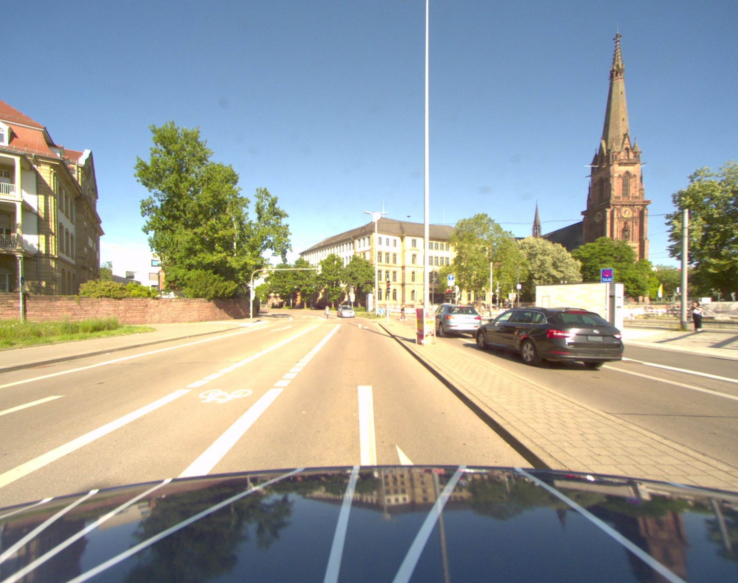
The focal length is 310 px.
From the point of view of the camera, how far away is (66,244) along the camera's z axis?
33.3 meters

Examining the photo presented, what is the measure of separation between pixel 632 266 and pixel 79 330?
101 m

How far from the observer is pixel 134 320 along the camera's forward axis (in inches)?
950

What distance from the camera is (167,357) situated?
1084cm

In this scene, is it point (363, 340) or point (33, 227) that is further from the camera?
point (33, 227)

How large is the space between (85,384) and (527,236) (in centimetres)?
7778

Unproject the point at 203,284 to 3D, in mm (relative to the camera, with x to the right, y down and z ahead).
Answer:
(-15830, -647, 29512)

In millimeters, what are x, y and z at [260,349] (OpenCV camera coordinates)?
(-4413, 2357, 12519)

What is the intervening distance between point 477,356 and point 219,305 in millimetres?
29155

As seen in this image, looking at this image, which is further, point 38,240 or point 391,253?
point 391,253

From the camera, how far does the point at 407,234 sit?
8086 cm

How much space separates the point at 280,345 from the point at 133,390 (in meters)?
7.14

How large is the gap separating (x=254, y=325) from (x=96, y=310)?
1120 cm

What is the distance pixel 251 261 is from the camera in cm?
3188

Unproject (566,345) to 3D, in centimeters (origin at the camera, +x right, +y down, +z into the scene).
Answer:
(430, 121, 698)

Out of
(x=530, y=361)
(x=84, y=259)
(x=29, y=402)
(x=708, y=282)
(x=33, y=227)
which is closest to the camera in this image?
(x=29, y=402)

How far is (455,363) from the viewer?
319 inches

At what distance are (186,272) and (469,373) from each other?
102 ft

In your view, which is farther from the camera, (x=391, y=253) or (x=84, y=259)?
(x=391, y=253)

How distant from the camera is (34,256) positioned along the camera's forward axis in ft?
92.5

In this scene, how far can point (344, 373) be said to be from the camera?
7.68 metres

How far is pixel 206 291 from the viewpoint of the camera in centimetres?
3000

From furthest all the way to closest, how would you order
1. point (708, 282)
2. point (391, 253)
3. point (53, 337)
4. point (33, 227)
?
point (391, 253), point (708, 282), point (33, 227), point (53, 337)
